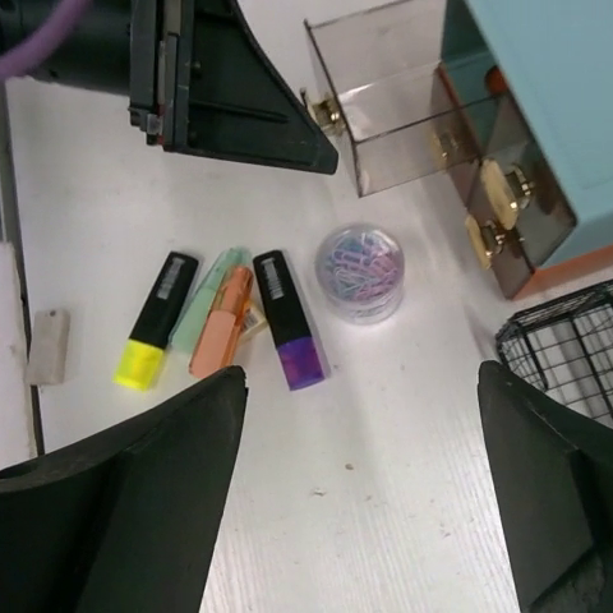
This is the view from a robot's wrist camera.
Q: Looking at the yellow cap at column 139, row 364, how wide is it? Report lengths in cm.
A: ~2.6 centimeters.
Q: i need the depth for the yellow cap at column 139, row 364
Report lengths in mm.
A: ~355 millimeters.
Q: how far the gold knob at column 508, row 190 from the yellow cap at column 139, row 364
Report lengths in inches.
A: ~10.8 inches.
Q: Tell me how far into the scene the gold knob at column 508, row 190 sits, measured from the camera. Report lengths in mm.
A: ~268 millimeters.
